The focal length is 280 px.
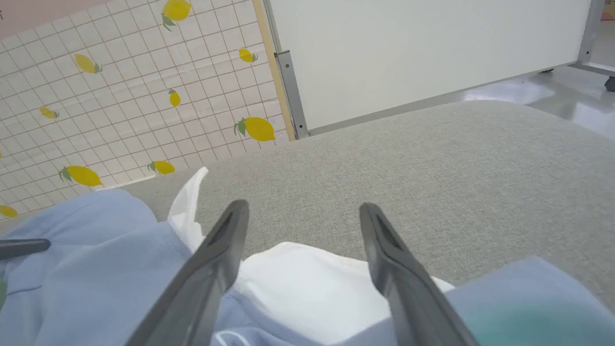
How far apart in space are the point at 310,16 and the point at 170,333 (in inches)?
39.32

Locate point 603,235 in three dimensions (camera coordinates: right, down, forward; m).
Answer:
(0.195, 0.041, 0.184)

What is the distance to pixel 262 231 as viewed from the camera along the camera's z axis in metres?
0.230

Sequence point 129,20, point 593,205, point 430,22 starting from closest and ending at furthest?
point 593,205 < point 129,20 < point 430,22

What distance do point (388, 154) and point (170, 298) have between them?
271mm

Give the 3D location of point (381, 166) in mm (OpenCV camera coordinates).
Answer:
(74, -7, 285)

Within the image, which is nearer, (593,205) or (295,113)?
(593,205)

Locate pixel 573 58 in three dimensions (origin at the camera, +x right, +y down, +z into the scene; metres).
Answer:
(1.037, -0.445, 1.110)

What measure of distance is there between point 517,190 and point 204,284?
25.2 centimetres

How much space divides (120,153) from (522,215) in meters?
0.989

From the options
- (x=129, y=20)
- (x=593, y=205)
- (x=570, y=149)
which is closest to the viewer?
(x=593, y=205)

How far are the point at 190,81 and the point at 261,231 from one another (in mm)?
693

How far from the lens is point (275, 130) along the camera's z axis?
0.891 metres

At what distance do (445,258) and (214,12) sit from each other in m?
0.771

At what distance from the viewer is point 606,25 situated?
1.102 metres

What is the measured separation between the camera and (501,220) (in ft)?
0.671

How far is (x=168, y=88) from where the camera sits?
2.560 feet

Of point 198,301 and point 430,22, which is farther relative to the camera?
point 430,22

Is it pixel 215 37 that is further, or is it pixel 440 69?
pixel 440 69

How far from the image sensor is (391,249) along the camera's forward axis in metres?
0.084

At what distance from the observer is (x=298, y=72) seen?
98.5cm

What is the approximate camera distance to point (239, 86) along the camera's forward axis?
0.806 meters

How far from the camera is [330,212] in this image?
0.771 ft
